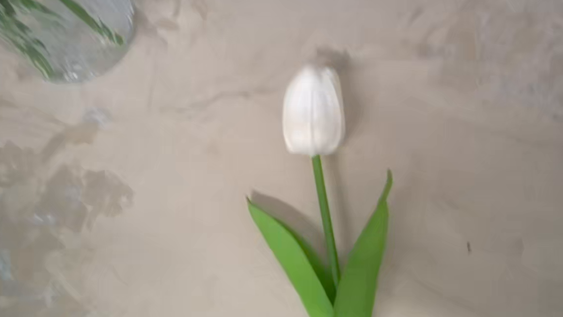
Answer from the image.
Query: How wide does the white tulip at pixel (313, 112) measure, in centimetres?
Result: Somewhere near 3.1 centimetres.
